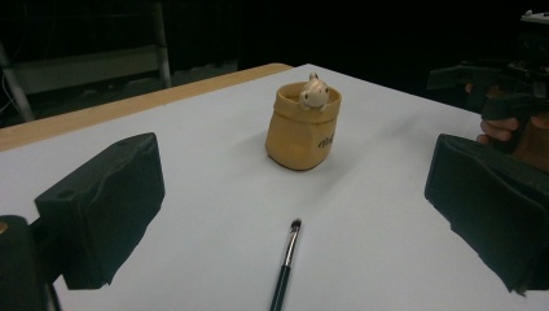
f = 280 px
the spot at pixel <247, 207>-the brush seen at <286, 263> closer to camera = brush seen at <286, 263>
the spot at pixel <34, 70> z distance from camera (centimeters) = 129.6
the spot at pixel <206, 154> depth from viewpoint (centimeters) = 32.8
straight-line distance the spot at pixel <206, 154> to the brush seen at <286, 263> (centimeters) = 16.8
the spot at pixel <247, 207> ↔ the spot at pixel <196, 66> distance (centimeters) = 201.4
